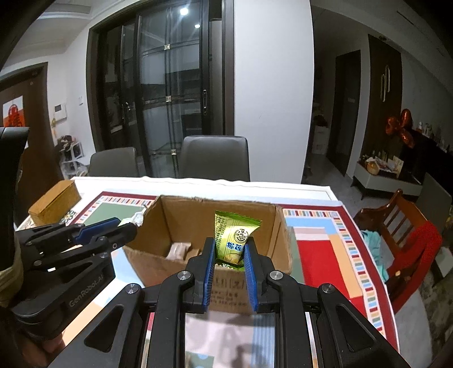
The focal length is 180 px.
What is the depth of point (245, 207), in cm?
31.2
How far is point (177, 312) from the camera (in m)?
0.06
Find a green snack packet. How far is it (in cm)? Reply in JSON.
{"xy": [233, 229], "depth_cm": 11.3}
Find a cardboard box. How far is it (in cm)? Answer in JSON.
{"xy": [172, 219], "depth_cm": 34.9}
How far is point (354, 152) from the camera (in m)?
2.06
